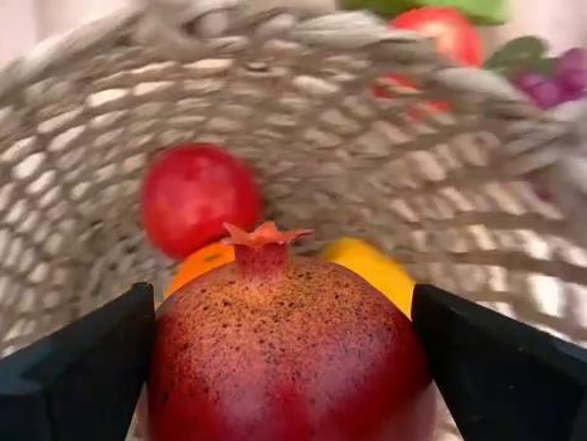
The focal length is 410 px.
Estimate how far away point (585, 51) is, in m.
0.30
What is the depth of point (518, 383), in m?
0.07
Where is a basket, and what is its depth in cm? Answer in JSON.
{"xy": [0, 245], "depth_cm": 26.1}
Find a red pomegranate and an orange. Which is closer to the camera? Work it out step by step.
Red pomegranate: pixel (289, 373), depth ≈ 8.1 cm
Orange: pixel (210, 256), depth ≈ 21.2 cm
Comparison: 8.1 < 21.2
Answer: red pomegranate
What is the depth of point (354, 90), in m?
0.20
